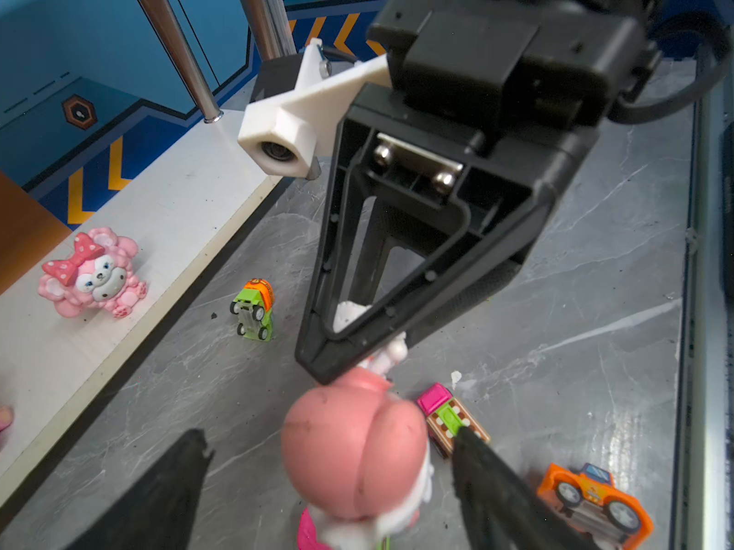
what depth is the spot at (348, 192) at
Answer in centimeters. roughly 10.0 cm
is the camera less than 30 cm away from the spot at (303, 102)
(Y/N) Y
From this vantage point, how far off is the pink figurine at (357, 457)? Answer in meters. roughly 0.080 m
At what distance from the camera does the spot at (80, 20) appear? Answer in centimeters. roughly 40.3 cm
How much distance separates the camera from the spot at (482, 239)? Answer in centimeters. roughly 8.5 cm
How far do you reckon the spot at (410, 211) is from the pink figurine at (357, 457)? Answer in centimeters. roughly 7.0 cm
